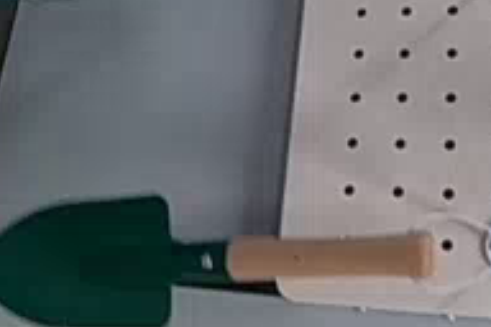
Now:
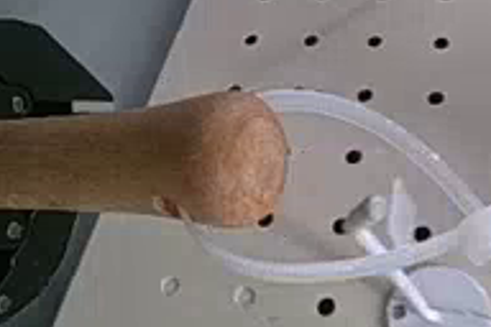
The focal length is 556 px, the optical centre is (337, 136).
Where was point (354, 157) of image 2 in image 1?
[450, 144]
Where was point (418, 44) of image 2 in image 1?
[484, 54]
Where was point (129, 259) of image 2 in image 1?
[312, 224]
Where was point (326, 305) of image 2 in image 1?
[445, 244]
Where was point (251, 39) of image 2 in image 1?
[359, 53]
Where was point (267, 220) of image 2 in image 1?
[399, 193]
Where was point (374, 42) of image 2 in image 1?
[452, 53]
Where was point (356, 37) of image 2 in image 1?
[438, 49]
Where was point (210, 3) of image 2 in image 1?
[318, 21]
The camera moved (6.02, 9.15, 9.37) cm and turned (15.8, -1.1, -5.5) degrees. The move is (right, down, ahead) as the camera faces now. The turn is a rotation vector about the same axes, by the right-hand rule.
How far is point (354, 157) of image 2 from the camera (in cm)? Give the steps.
In image 1: (450, 144)
Lens distortion: small
Corrected for the turn = (450, 144) rotated by (-15.8, 1.1, 5.5) degrees = (458, 314)
Shift in y = 314 − 157 = 157 px
Pixels from centre = 314 − 136 = 178 px
Depth = (focal length × move down − pixels from centre × move ahead) / shift = (556 × 9.15 − 178 × 9.37) / 157 = (5087.4 − 1667.86) / 157 = 3419.54 / 157 = 21.8 cm
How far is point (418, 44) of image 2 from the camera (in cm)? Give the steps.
In image 1: (484, 54)
Lens distortion: small
Corrected for the turn = (484, 54) rotated by (-15.8, 1.1, 5.5) degrees = (496, 223)
Shift in y = 223 − 44 = 179 px
Pixels from centre = 223 − 136 = 87 px
Depth = (focal length × move down − pixels from centre × move ahead) / shift = (556 × 9.15 − 87 × 9.37) / 179 = (5087.4 − 815.19) / 179 = 4272.21 / 179 = 23.9 cm
